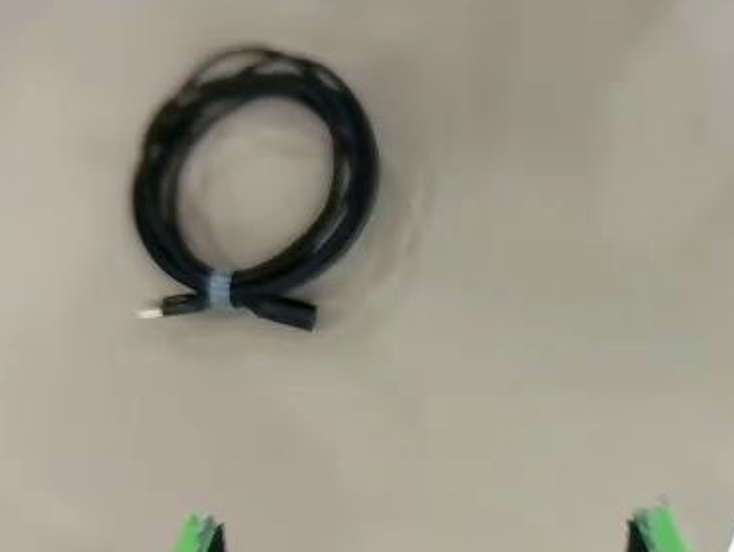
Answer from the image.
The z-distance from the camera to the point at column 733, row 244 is 0.364 m.
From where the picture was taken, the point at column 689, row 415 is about 0.357 m away.
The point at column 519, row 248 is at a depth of 0.374 m.
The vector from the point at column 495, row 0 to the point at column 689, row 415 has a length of 0.260 m.
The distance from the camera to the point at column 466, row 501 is 0.363 m.
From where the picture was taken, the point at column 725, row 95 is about 0.373 m away.
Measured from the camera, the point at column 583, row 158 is 0.376 m away.
